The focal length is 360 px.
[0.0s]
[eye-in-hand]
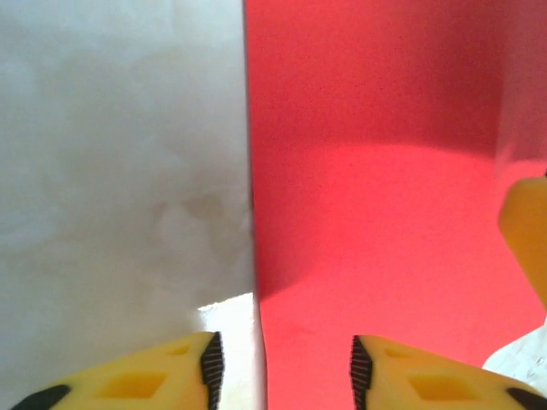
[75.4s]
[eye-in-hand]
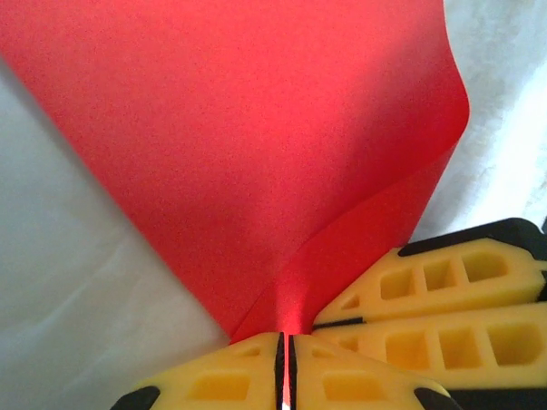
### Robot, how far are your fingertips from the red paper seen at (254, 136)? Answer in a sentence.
It's 5.6cm.

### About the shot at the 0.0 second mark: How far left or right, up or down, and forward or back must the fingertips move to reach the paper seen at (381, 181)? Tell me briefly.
Looks like 3.1cm to the right, 3.1cm up and 4.4cm forward.

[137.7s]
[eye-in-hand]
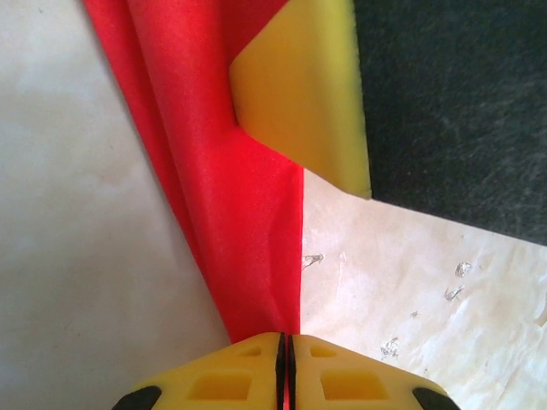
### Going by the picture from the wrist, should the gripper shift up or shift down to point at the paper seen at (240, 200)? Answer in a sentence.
It has to go up to point at the paper seen at (240, 200).

